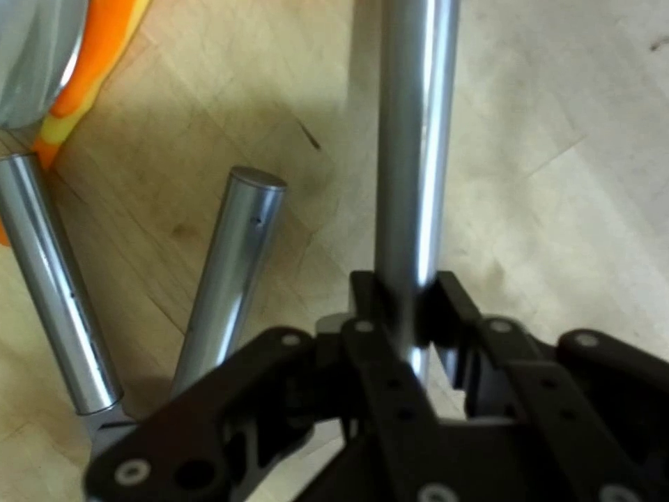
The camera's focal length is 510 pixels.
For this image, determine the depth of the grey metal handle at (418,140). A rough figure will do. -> Its depth is about 14 centimetres.
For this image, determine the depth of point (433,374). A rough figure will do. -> Its depth is about 21 centimetres.
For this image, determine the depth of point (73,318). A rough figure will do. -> Its depth is about 18 centimetres.
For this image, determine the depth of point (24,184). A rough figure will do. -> Its depth is about 17 centimetres.
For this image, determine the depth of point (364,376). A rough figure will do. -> Its depth is about 10 centimetres.
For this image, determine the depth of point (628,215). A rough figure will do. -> Its depth is about 18 centimetres.
